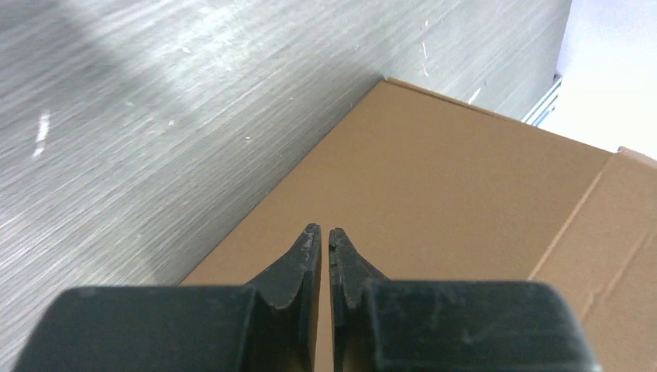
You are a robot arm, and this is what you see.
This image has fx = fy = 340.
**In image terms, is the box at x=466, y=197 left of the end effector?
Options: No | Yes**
No

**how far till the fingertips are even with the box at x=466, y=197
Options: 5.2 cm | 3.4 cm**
5.2 cm

